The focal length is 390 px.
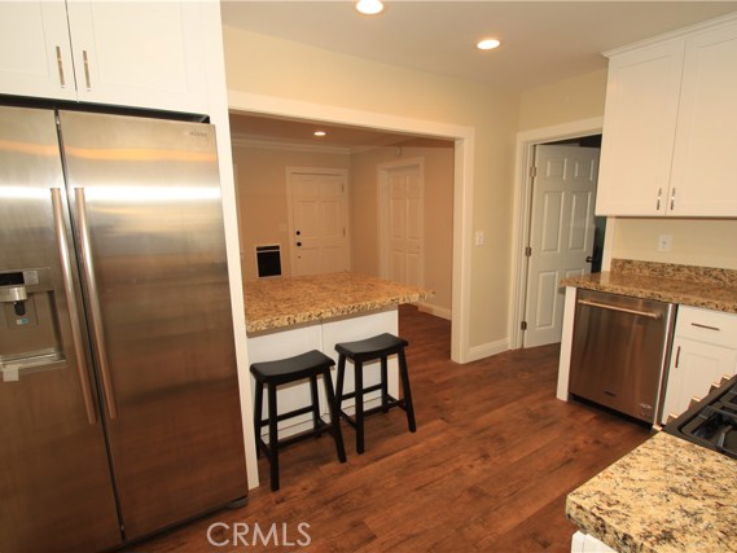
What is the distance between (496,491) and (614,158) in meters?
2.34

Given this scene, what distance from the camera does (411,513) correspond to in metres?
1.90

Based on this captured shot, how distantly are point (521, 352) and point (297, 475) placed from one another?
2634 mm

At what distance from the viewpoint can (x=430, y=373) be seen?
3.51 m

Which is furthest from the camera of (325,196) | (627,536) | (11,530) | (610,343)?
(325,196)

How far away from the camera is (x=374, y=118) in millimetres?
2773

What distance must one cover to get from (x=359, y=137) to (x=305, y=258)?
2.06m

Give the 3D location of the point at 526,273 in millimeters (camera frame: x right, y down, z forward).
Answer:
(1594, -27, 3860)

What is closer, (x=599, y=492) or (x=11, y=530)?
(x=599, y=492)

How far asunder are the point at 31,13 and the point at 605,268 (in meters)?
3.67

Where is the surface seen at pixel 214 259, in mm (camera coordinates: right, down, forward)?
(-672, -74, 1696)

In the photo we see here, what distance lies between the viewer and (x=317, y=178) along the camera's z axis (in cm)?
624

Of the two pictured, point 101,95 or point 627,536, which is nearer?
point 627,536

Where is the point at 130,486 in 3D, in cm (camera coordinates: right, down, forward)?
(-102, 90, 167)

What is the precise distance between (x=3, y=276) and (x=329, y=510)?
1.69 metres

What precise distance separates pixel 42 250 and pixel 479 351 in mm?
3396

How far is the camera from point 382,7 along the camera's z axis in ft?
6.63

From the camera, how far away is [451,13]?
2094 millimetres

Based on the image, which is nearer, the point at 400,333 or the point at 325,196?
the point at 400,333

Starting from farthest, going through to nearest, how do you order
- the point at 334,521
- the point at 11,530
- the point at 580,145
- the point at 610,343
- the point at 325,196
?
the point at 325,196 → the point at 580,145 → the point at 610,343 → the point at 334,521 → the point at 11,530

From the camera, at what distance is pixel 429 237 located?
5.32m

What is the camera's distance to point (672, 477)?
75cm

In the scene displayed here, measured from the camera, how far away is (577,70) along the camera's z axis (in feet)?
9.85
